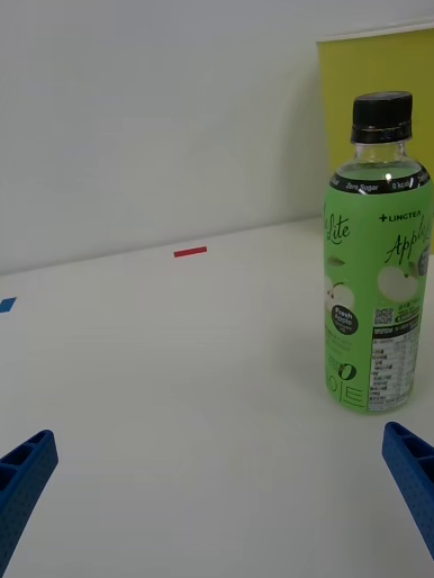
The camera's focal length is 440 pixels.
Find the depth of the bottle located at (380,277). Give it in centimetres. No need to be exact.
26 centimetres
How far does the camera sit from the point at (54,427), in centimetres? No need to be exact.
35 centimetres
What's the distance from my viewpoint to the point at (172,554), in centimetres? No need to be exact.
25 centimetres
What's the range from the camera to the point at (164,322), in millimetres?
467 millimetres
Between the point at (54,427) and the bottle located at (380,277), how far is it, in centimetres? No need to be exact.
27 centimetres
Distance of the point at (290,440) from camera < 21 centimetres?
no
